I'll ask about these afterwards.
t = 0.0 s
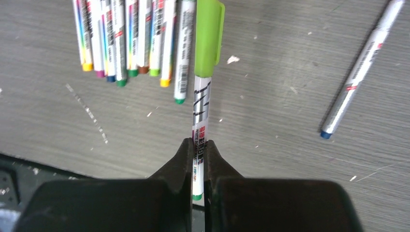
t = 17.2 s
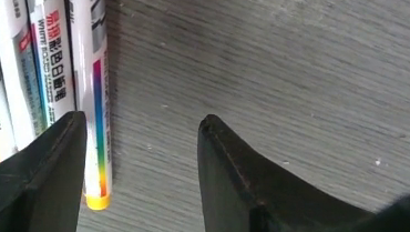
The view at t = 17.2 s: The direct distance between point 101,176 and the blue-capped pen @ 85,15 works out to 6.2 centimeters.
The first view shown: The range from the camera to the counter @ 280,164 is 23.3 centimeters.
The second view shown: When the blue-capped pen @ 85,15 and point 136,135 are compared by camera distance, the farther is point 136,135.
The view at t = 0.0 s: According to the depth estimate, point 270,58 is 18.8 centimeters from the camera.
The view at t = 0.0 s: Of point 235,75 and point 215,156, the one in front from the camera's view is point 215,156.
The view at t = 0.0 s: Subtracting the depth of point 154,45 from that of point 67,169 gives 9.7 centimeters.
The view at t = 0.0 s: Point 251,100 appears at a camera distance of 20.7 centimeters.
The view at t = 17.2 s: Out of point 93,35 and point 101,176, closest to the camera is point 93,35.
